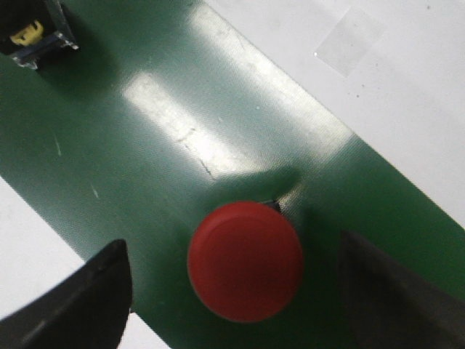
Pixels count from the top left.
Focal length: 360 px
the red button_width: 0.038 m
